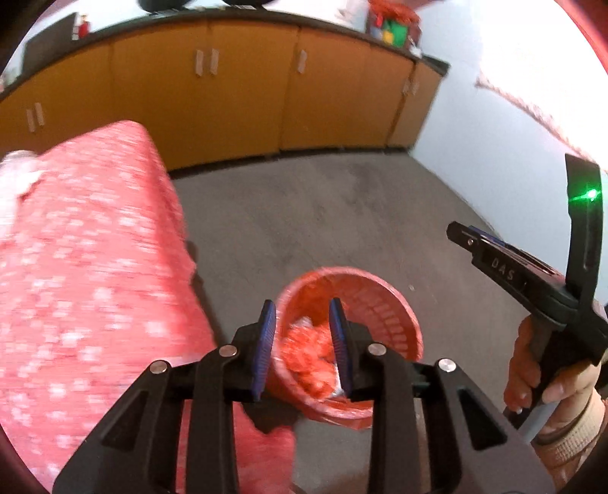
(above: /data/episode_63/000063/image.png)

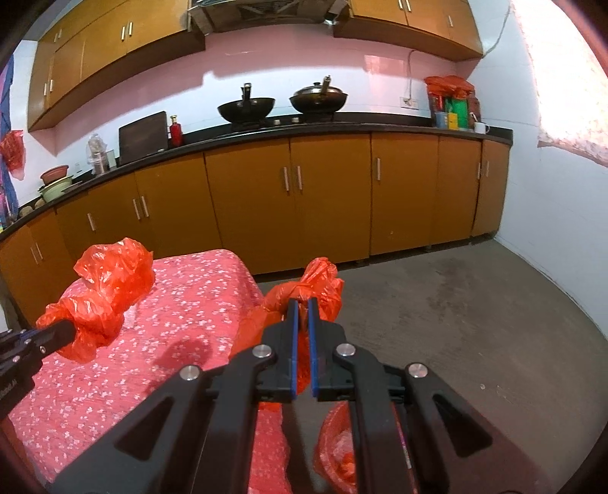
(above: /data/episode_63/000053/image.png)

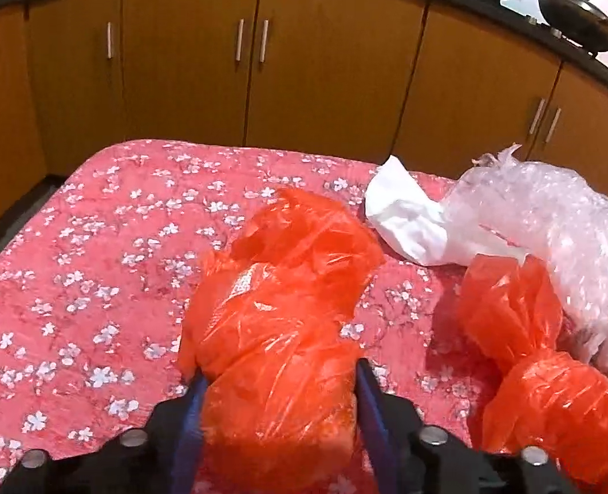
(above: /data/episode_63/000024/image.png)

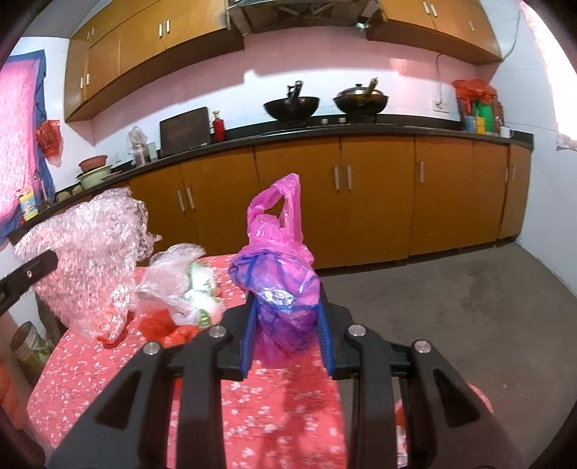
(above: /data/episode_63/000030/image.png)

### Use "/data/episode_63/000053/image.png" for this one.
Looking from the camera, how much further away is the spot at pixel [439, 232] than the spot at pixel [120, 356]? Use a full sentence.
Relative to the spot at pixel [120, 356], the spot at pixel [439, 232] is further back by 100.7 cm.

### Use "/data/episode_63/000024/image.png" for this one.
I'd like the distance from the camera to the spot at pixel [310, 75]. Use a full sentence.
The estimated depth of the spot at pixel [310, 75] from the camera is 77.8 cm.

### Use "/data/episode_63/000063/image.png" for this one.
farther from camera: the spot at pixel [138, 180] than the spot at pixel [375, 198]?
No.

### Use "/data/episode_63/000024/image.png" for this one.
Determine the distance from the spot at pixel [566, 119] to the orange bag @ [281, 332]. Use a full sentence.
The distance from the spot at pixel [566, 119] to the orange bag @ [281, 332] is 101.1 cm.

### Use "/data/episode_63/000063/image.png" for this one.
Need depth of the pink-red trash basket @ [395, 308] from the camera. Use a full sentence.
The estimated depth of the pink-red trash basket @ [395, 308] from the camera is 43.5 cm.

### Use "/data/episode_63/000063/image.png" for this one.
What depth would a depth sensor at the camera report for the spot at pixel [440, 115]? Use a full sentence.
The photo places the spot at pixel [440, 115] at a depth of 130.3 cm.

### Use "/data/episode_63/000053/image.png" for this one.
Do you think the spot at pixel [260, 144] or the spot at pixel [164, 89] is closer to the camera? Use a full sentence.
Weighing the spot at pixel [260, 144] against the spot at pixel [164, 89] for camera distance, the nearer is the spot at pixel [260, 144].

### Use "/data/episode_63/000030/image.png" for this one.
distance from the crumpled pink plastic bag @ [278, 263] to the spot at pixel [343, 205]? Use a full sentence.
The distance from the crumpled pink plastic bag @ [278, 263] to the spot at pixel [343, 205] is 95.1 cm.

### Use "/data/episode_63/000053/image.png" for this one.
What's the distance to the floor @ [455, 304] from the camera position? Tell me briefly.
The floor @ [455, 304] lies at roughly 92.3 cm from the camera.

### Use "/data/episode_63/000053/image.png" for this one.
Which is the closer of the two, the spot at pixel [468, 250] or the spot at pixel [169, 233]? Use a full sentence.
Between the spot at pixel [169, 233] and the spot at pixel [468, 250], the nearer to the camera turns out to be the spot at pixel [169, 233].

